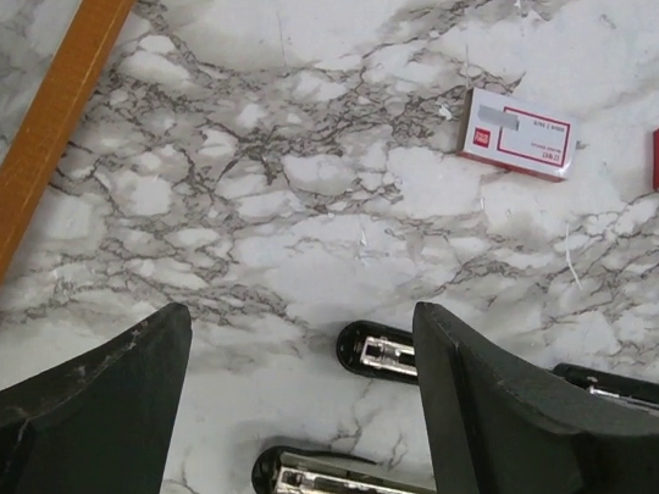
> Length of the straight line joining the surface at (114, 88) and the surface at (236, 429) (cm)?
19.0 cm.
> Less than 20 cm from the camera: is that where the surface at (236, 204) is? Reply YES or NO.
NO.
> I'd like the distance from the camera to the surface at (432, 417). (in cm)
12.7 cm.
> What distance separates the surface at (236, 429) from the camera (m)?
0.275 m.
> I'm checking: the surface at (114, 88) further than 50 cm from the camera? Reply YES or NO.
NO.
